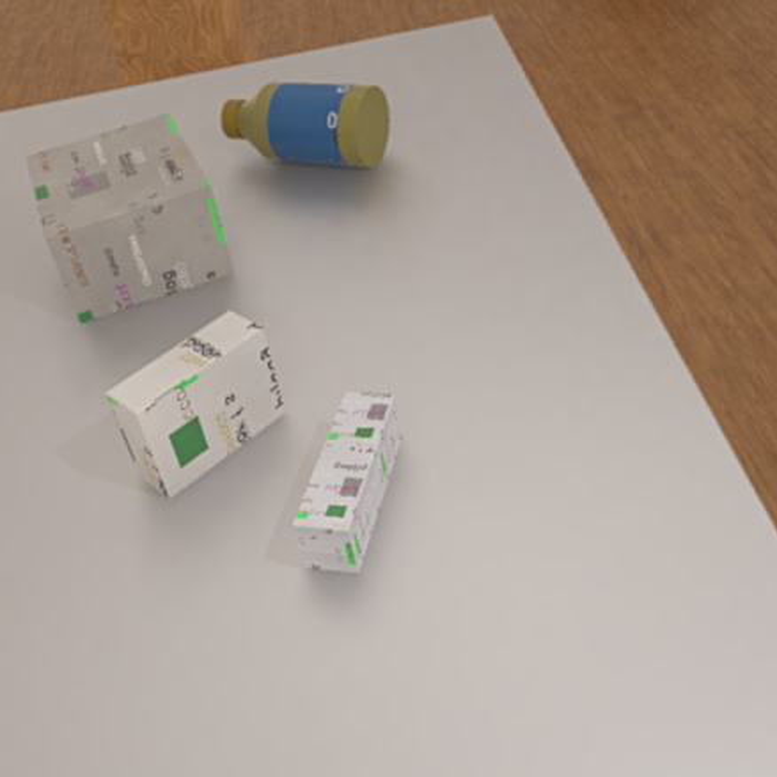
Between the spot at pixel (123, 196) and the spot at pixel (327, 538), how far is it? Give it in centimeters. 30.3
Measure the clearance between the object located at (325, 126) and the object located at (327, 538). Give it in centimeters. 27.6
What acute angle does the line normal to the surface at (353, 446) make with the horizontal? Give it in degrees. 90
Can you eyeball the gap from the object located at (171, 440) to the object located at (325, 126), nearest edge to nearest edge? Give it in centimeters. 24.0
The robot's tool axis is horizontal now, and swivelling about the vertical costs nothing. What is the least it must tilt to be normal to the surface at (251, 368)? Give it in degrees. 0
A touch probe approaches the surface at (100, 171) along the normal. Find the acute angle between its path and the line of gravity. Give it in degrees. 0
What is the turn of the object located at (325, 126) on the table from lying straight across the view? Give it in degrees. 23
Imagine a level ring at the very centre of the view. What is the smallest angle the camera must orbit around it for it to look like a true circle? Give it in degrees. 51
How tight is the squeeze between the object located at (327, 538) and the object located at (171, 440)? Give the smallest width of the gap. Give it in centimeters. 4.6
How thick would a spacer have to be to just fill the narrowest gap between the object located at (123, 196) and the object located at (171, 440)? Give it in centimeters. 13.1
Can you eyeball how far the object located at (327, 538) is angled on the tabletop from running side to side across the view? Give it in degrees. 77
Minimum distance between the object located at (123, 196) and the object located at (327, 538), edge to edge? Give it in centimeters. 19.3
